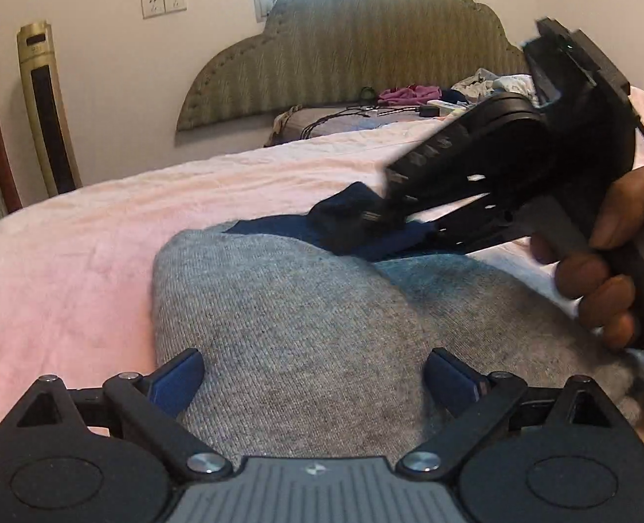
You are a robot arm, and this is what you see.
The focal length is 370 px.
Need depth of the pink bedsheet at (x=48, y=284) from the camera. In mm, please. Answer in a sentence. Along the camera's viewing axis, the pink bedsheet at (x=48, y=284) is 284 millimetres out.
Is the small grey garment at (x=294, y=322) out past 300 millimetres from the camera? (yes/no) no
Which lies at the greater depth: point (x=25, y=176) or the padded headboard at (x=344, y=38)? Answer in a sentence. Of point (x=25, y=176) and the padded headboard at (x=344, y=38), the more remote from the camera is the padded headboard at (x=344, y=38).
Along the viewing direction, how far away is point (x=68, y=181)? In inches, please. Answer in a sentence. From the viewpoint of this photo, point (x=68, y=181) is 39.5 inches away.
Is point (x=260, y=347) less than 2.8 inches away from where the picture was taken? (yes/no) no
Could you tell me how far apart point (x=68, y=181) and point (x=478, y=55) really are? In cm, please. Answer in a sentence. Point (x=68, y=181) and point (x=478, y=55) are 203.6 centimetres apart.
